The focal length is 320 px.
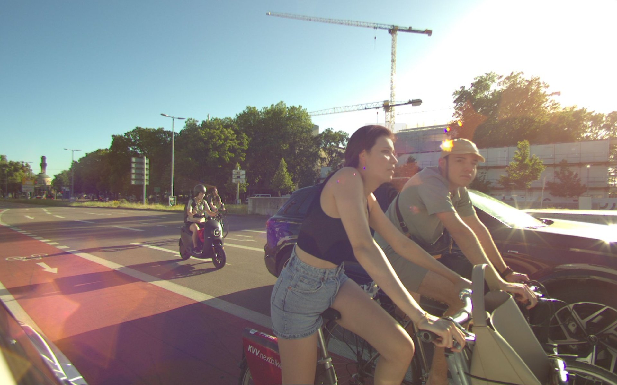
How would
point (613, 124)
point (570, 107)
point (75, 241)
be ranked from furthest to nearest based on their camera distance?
1. point (570, 107)
2. point (613, 124)
3. point (75, 241)

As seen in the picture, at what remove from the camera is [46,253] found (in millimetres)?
8218

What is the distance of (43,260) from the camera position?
23.6 feet

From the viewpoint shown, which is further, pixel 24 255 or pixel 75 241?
pixel 75 241

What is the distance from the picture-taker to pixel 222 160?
66428mm

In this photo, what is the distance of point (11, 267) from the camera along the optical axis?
21.4 feet

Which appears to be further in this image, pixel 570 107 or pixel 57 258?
pixel 570 107

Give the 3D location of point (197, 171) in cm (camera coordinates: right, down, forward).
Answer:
(-2055, -376, 6196)

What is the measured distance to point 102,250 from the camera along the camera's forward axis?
8.58 meters

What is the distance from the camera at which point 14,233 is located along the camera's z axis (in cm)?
1255

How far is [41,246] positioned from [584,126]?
71.8 meters

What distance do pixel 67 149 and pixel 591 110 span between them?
8596cm

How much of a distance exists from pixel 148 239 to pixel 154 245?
70.0 inches

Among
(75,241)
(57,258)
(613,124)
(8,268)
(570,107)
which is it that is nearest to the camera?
(8,268)

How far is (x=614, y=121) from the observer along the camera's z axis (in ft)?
171

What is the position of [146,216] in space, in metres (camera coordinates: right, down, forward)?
(-10.55, 1.66, 21.55)

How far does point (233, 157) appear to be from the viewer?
64.1 metres

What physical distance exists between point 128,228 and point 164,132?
240 feet

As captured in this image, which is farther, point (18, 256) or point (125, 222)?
point (125, 222)

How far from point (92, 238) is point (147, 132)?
2846 inches

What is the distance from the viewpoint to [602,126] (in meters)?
51.2

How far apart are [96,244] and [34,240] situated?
268 cm

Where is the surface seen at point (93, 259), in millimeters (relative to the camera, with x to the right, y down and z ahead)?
(-4777, 1507, 7292)
